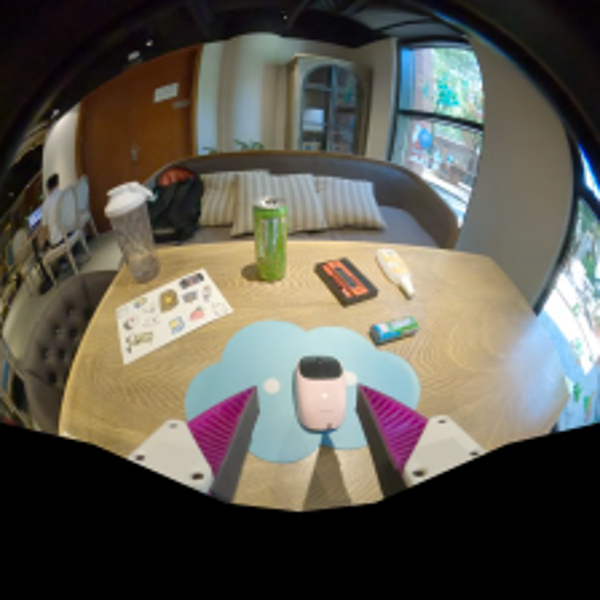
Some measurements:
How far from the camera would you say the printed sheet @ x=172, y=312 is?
37.3 cm.
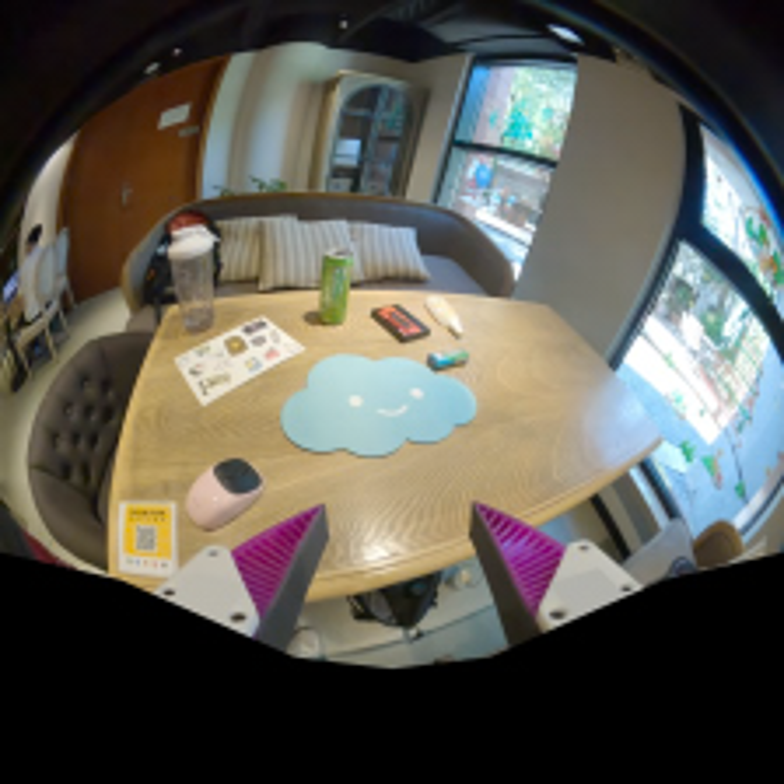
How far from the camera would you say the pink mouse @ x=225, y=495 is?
29.1 cm.
